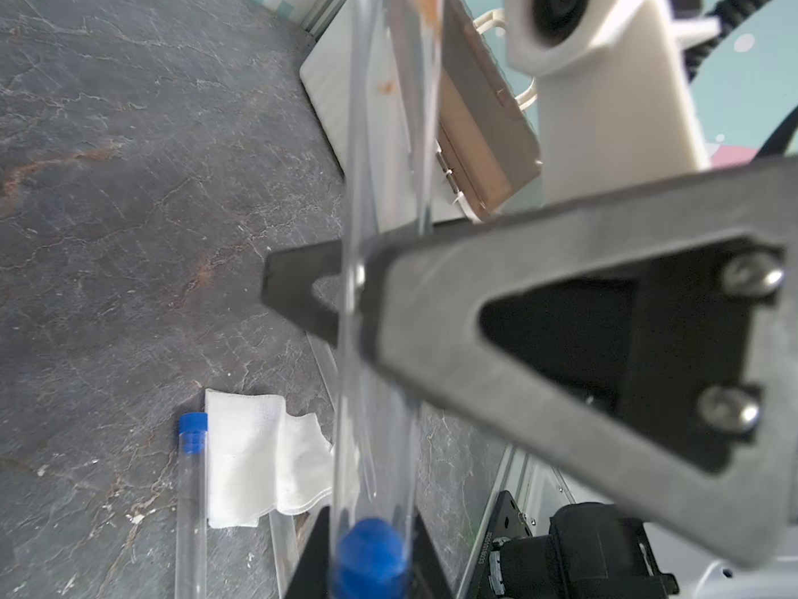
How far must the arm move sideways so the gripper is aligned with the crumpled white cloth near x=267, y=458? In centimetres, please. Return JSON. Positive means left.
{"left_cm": 6}

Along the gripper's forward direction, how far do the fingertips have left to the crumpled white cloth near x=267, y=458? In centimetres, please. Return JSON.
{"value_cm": 11}

